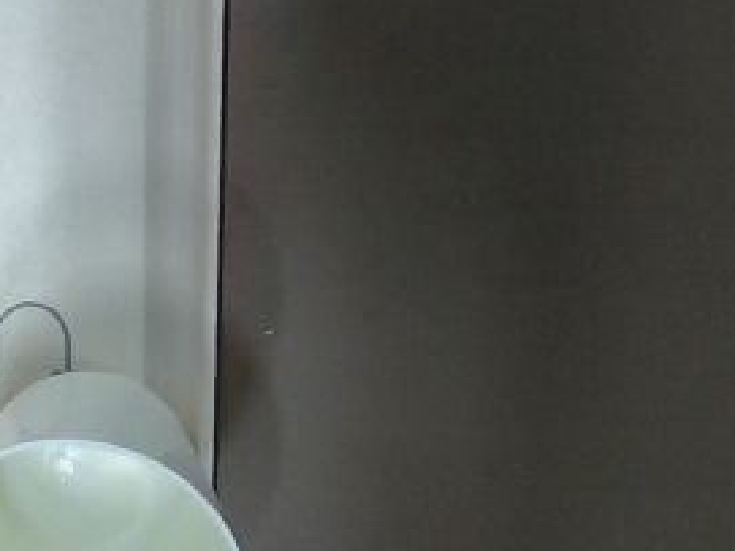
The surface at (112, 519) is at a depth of 34.5 centimeters.
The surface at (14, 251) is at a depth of 32.3 centimeters.
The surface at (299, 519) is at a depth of 35.6 centimeters.
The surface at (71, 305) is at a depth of 32.9 centimeters.
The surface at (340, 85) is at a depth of 32.9 centimeters.
